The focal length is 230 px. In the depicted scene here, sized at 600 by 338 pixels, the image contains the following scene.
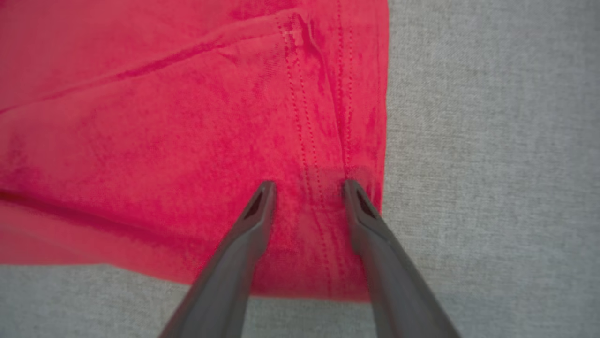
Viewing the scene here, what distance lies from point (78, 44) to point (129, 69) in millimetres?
34

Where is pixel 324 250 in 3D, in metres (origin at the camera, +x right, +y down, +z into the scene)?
(0.012, 0.038, 0.106)

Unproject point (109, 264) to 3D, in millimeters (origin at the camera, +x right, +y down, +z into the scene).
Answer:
(-93, 48, 112)

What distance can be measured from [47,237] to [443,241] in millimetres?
194

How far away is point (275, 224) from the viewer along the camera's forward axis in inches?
4.24

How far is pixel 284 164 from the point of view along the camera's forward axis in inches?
4.25

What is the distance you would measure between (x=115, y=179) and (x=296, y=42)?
0.110 meters

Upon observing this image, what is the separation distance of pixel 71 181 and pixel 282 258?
0.372 feet

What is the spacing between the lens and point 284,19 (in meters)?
0.108

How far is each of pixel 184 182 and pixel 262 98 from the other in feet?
0.181

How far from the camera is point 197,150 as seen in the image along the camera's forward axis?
111 millimetres

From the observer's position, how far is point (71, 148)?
11.3 cm

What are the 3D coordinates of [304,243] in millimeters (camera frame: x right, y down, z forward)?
(3, 35, 107)

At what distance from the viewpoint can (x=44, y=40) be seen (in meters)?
0.115

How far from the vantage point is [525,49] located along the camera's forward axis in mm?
108

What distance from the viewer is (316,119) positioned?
4.17 inches

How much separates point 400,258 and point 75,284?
15.4 centimetres

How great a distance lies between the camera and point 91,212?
0.373 feet
